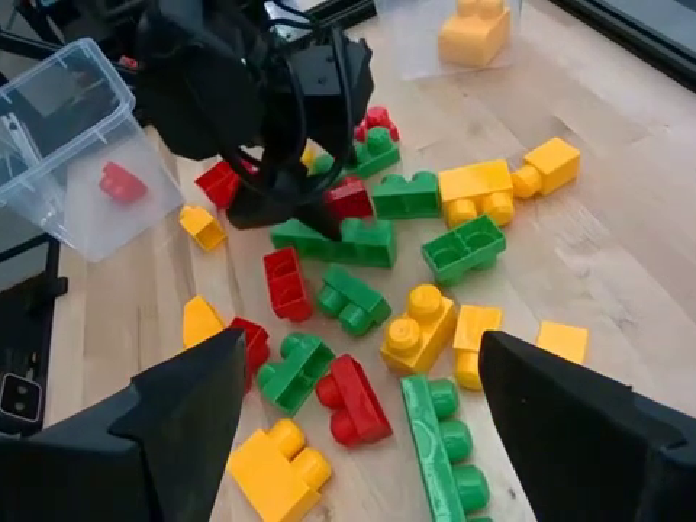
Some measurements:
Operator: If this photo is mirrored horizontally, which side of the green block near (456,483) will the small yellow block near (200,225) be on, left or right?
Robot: right
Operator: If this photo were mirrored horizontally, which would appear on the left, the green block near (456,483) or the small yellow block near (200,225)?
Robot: the green block
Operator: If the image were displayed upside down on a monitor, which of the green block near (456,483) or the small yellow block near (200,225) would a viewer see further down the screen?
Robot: the small yellow block
